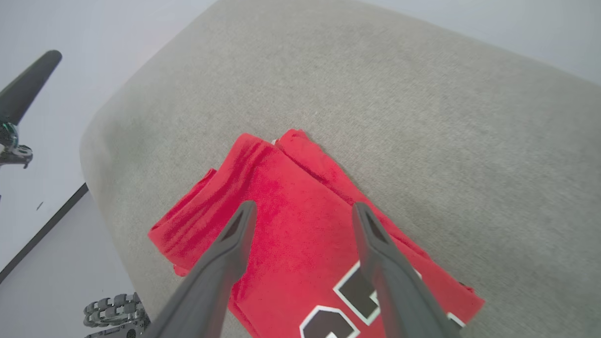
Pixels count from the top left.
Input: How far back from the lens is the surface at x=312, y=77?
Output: 312 millimeters
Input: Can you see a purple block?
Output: No
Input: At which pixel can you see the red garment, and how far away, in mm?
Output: x=291, y=186, 205 millimeters
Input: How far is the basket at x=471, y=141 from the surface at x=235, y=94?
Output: Not visible
